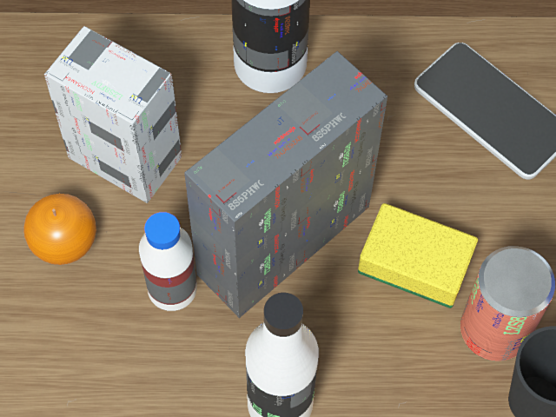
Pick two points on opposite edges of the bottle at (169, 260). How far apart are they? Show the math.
Real span ≈ 4.5 cm
Endpoints: (143, 266), (193, 256)
Span in pixels = √((193 - 143)² + (266 - 256)²) = 51 px
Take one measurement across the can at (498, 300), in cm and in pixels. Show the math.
Real span ≈ 6.4 cm
Endpoints: (472, 290), (541, 317)
Span in pixels = √((541 - 472)² + (317 - 290)²) = 74 px
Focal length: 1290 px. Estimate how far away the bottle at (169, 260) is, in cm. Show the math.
Distance from the camera = focal length × real span / span in pixels = 1290 × 4.5 / 51 = 113.8 cm
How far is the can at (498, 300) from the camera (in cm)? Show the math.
Distance from the camera = focal length × real span / span in pixels = 1290 × 6.4 / 74 = 111.6 cm
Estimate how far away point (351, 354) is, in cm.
120.1
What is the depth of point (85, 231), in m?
1.201
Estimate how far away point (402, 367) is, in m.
1.196
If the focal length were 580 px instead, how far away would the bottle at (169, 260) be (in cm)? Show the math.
Distance from the camera = focal length × real span / span in pixels = 580 × 4.5 / 51 = 51.2 cm
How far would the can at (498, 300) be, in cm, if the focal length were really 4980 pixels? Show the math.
Distance from the camera = focal length × real span / span in pixels = 4980 × 6.4 / 74 = 430.7 cm
